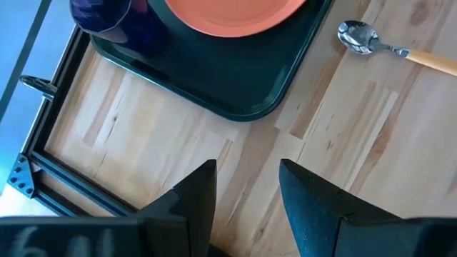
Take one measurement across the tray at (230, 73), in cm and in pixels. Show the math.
True span ≈ 30.8 cm
Edges: (109, 60), (301, 60)
Apparent span = 301 - 109 = 192 px
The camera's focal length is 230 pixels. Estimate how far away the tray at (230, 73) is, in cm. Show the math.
Depth = focal length * true span / apparent span = 230 * 30.8 / 192 = 36.9 cm
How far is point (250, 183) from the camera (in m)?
0.350
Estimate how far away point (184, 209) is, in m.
0.061
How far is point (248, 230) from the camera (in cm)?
34.8
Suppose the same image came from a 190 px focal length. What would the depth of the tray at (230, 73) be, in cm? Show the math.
Depth = focal length * true span / apparent span = 190 * 30.8 / 192 = 30.5 cm
